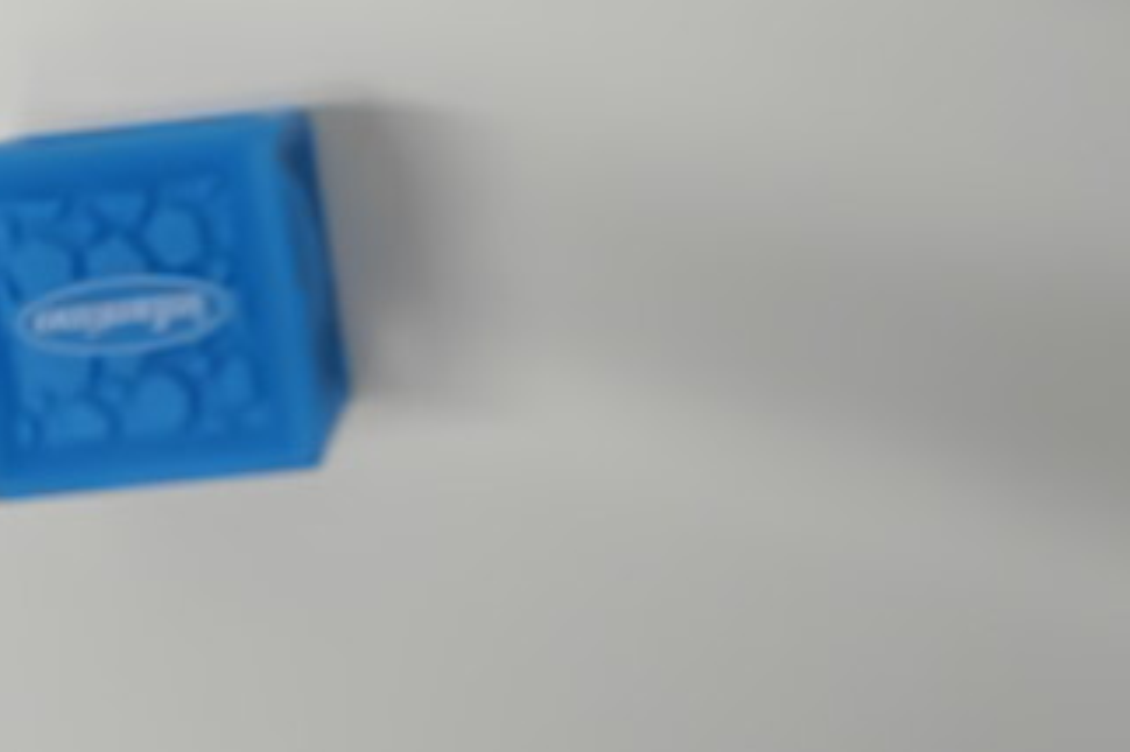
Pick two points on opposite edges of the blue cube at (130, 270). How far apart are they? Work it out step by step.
Real size ≈ 5.4 cm
Edges: (113, 132), (157, 482)
Size in pixels = √((157 − 113)² + (482 − 132)²) = 353 px
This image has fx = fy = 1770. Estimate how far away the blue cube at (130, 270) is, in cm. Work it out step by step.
Distance from the camera = focal length × real size / size in pixels = 1770 × 5.4 / 353 = 27.1 cm
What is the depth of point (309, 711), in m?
0.343
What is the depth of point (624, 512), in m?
0.332
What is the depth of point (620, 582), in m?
0.335
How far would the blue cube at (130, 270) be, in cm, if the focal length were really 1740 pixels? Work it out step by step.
Distance from the camera = focal length × real size / size in pixels = 1740 × 5.4 / 353 = 26.6 cm
